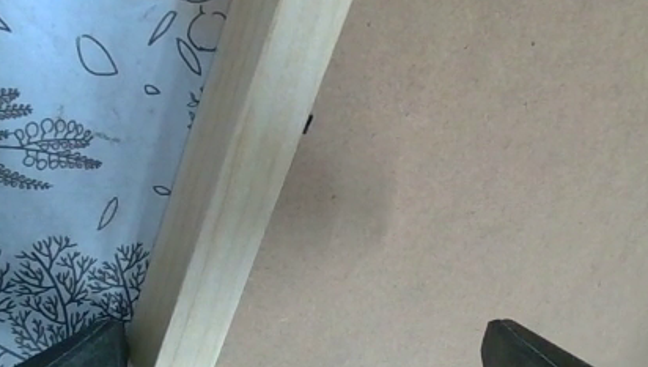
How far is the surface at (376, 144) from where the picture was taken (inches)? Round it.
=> Depth: 6 in.
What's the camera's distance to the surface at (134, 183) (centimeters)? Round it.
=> Around 13 cm.
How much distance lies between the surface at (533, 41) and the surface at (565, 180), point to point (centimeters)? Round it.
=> About 5 cm.
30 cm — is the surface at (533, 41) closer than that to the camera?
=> Yes
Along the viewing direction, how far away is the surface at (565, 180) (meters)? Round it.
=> Its depth is about 0.21 m.
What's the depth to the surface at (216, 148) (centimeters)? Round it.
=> Estimated at 13 cm.
